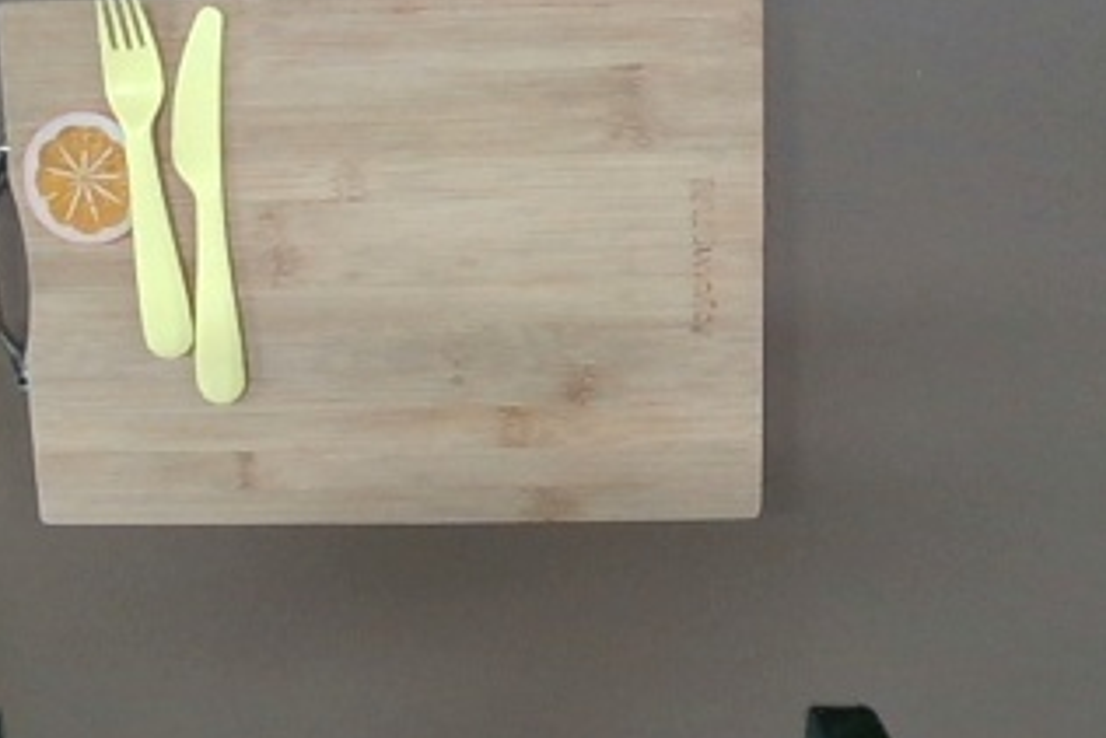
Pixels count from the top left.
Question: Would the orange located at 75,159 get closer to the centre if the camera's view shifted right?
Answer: no

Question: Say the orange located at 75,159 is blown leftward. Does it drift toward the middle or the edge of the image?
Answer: the edge

